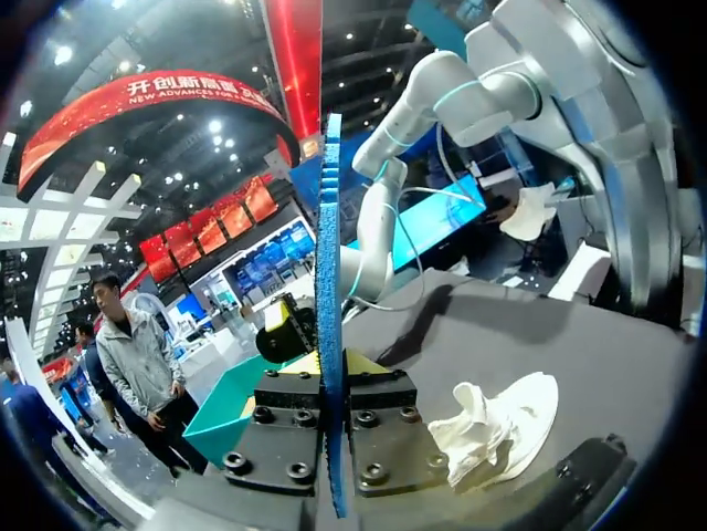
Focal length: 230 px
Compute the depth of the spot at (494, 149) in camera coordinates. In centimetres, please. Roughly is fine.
355 centimetres
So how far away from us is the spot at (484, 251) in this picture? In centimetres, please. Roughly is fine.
262 centimetres
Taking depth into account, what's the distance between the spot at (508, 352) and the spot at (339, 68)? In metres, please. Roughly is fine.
5.36 metres
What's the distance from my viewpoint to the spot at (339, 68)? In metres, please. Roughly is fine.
3.58 metres
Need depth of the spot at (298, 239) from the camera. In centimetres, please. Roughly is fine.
571 centimetres
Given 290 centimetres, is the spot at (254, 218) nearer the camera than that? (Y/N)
N
